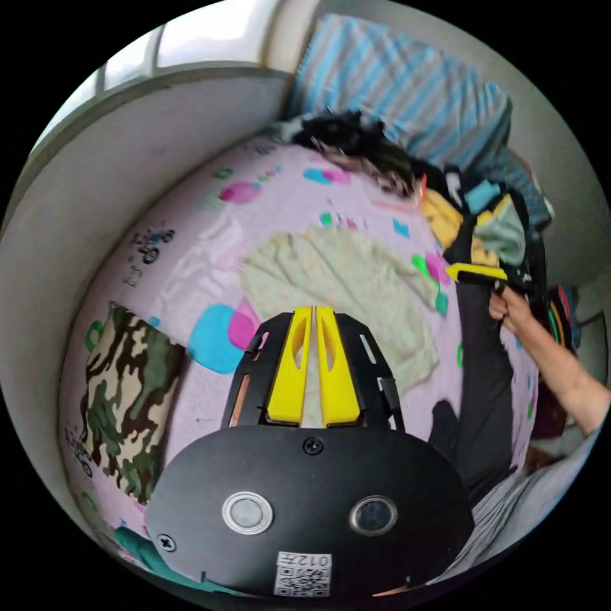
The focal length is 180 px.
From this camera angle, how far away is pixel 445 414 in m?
0.337

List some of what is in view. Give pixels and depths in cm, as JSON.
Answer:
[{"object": "sweater", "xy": [343, 280], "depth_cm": 43.1}]

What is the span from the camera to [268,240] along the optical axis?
17.52 inches

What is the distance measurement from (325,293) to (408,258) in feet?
1.123

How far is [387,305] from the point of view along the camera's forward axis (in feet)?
1.388

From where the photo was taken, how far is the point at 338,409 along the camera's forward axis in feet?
0.209

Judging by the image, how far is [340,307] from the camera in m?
0.399

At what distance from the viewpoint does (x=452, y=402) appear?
1.209 ft

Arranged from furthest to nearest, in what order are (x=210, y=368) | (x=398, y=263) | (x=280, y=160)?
(x=280, y=160), (x=398, y=263), (x=210, y=368)

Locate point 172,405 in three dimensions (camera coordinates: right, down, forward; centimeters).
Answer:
(-27.7, 19.3, 26.8)

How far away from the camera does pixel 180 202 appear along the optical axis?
45.1 cm

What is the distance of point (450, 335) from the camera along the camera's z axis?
1.464ft

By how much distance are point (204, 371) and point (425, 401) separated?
51.2 cm

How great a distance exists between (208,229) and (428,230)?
0.824 meters

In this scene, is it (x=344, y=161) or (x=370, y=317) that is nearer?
(x=370, y=317)

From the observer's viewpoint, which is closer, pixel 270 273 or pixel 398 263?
pixel 270 273

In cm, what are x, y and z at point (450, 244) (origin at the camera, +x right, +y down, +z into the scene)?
(56.1, -26.0, 55.2)

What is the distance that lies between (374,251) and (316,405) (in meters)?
0.441
